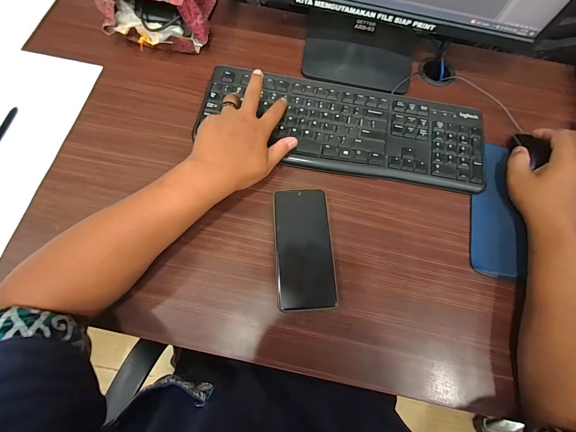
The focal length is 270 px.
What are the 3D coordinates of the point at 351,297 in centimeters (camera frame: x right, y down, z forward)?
(8.3, 10.7, 35.9)

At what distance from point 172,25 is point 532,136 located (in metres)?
0.570

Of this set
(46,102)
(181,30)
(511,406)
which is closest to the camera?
(511,406)

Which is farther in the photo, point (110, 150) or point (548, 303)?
point (110, 150)

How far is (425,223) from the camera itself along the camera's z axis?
0.399 m

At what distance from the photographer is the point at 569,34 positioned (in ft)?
1.615

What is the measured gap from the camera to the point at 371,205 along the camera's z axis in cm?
40.2

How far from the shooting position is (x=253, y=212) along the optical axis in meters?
0.390

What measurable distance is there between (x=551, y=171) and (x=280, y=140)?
1.167 ft

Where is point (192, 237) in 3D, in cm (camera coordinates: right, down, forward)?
(-13.1, 3.0, 37.7)

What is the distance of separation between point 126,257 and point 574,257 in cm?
51.9

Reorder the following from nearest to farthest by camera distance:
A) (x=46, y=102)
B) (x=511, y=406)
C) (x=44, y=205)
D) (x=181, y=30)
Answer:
(x=511, y=406) < (x=44, y=205) < (x=181, y=30) < (x=46, y=102)

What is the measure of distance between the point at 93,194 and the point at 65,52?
0.919ft

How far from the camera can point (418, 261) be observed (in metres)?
0.377

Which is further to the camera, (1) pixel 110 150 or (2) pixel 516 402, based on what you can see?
(1) pixel 110 150

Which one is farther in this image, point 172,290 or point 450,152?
point 450,152

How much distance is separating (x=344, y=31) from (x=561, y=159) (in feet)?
1.269

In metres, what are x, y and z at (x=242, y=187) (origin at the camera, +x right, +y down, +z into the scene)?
(-0.057, -0.035, 0.341)

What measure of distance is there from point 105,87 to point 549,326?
71.4 cm

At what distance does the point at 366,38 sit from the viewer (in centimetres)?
49.0

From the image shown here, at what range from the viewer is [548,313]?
0.333 m

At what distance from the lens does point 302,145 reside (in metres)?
0.407

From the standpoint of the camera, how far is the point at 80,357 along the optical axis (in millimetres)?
256
